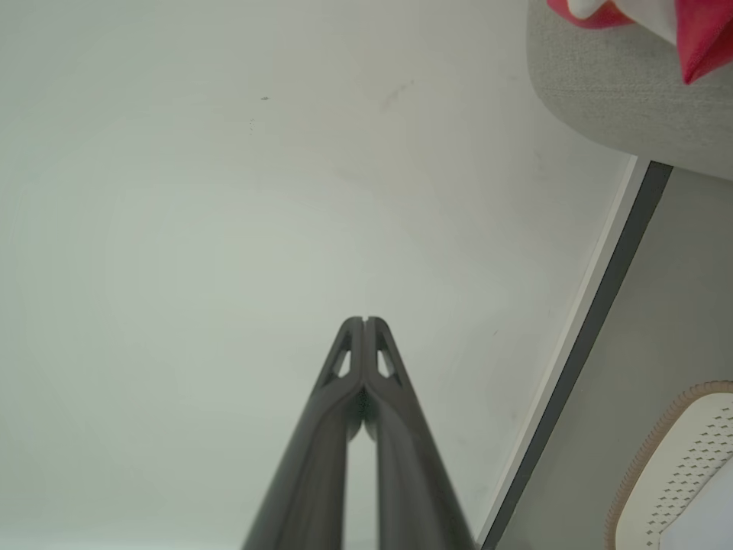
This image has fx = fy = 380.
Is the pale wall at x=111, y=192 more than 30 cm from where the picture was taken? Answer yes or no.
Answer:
Yes
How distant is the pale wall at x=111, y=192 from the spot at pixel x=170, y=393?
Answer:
36.2 cm
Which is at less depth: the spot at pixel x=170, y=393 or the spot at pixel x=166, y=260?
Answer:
The spot at pixel x=166, y=260
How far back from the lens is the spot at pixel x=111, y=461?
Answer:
72.5 cm
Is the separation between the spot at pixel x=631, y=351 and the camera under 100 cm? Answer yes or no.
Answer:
Yes
